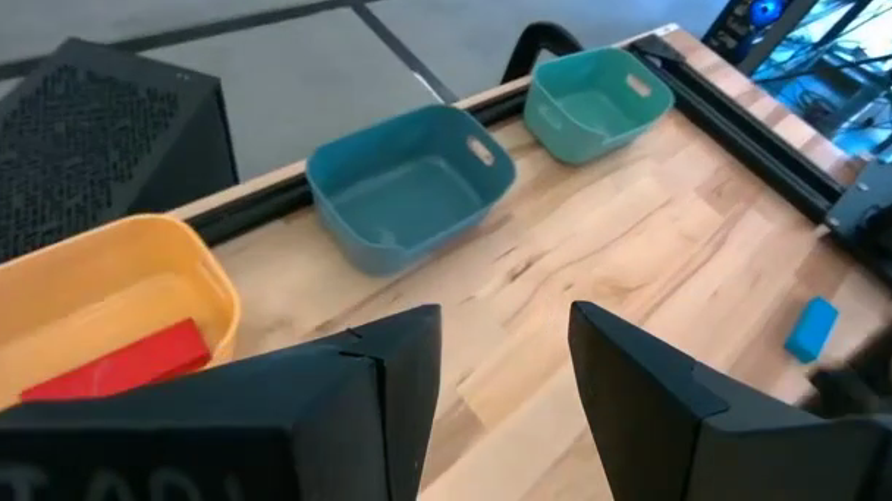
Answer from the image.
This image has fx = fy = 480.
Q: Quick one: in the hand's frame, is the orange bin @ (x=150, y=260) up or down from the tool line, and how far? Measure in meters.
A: 0.061 down
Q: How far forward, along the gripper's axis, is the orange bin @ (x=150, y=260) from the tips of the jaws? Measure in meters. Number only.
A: 0.190
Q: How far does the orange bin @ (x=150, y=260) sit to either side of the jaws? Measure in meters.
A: 0.215 left
